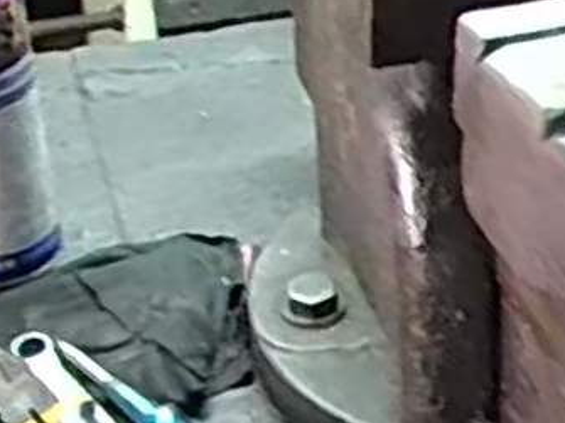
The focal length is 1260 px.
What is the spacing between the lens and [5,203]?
2.217 feet

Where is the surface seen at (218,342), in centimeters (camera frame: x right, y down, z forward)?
(-3.3, 6.7, 65.1)

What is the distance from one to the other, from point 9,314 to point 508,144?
43.6cm

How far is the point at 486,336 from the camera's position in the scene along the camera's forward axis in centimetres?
48.7

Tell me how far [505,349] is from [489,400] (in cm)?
3.0

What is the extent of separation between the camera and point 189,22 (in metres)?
1.006

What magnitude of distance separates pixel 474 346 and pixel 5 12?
0.953 feet

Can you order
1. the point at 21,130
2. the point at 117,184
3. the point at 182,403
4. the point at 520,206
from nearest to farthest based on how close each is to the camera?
the point at 520,206, the point at 182,403, the point at 21,130, the point at 117,184

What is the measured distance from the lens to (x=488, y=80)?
30.8cm

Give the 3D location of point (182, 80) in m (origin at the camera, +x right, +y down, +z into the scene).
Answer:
(-0.074, -0.098, 0.935)

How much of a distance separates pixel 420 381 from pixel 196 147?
38.0 cm

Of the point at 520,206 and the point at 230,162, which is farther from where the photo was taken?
the point at 230,162

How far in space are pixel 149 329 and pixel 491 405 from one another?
0.659ft

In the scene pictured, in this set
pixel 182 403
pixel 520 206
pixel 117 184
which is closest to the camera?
pixel 520 206

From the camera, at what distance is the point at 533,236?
30.2cm

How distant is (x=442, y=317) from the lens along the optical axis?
48.6 centimetres

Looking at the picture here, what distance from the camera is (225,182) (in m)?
0.826

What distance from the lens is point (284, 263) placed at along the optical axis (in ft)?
2.160

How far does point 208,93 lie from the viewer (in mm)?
919

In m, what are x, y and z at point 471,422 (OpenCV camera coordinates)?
(0.076, 0.085, 0.510)

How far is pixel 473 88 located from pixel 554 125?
37 mm

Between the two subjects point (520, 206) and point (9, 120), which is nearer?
point (520, 206)
